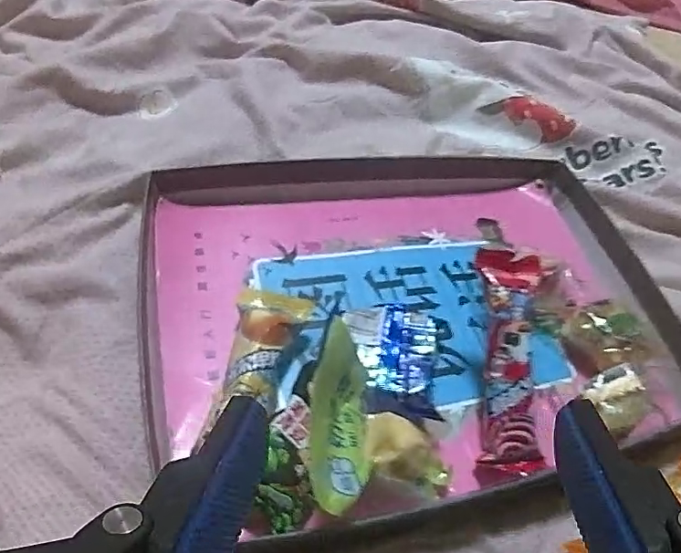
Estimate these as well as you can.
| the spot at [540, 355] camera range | 12.4 in |
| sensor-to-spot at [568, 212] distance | 15.7 in |
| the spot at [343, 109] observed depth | 17.8 in |
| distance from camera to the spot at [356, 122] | 17.7 in |
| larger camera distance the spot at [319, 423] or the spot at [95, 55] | the spot at [95, 55] |
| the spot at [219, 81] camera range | 17.5 in |
